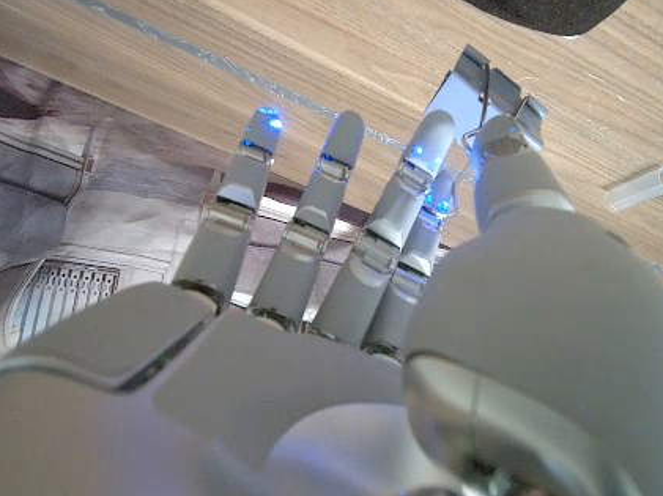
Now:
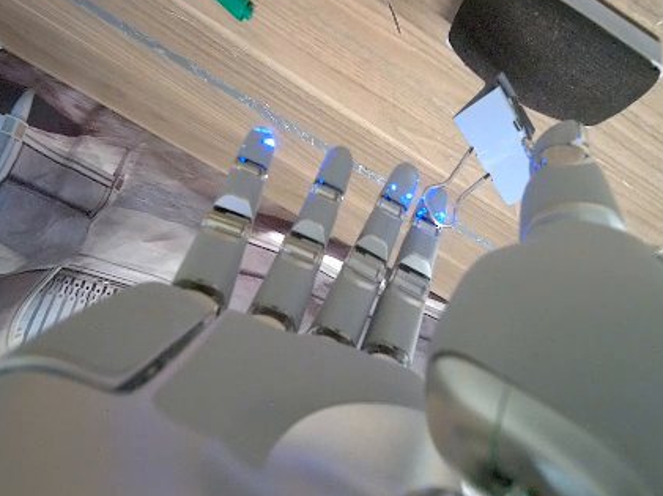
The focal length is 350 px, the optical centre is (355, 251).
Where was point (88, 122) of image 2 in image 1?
[46, 101]
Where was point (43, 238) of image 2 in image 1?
[21, 232]
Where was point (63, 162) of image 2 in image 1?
[28, 149]
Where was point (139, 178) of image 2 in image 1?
[109, 156]
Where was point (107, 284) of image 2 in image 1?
[95, 270]
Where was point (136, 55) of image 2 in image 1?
[76, 18]
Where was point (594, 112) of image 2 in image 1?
[583, 17]
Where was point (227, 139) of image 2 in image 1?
[194, 102]
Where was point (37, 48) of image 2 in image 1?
out of view
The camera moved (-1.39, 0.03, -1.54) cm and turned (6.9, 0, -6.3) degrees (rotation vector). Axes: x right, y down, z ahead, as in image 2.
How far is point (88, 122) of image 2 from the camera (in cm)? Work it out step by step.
Match in image 1: (46, 101)
Lens distortion: small, but non-square pixels can throw off triangulation
Depth by eye ~ 59.2 cm
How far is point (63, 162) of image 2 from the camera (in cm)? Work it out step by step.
Match in image 1: (28, 149)
Lens distortion: small, but non-square pixels can throw off triangulation
Depth by eye ~ 56.4 cm
